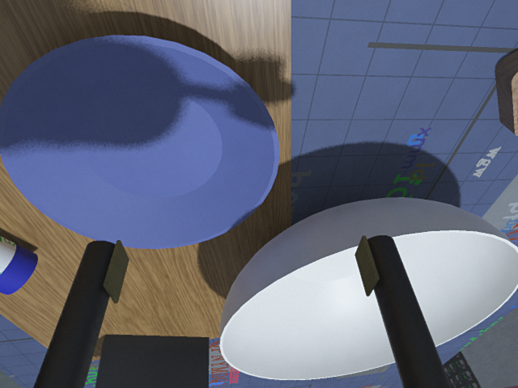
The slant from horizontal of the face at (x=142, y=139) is 0°.
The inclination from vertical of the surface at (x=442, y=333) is 4°.
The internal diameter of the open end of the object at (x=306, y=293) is 23.3 centimeters.
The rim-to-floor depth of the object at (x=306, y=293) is 7.4 centimeters.
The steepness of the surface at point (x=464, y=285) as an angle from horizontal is 65°.
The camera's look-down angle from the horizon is 45°.
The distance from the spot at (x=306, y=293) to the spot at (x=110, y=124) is 25.7 centimeters.
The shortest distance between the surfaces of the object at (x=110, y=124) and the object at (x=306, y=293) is 2.4 centimeters.
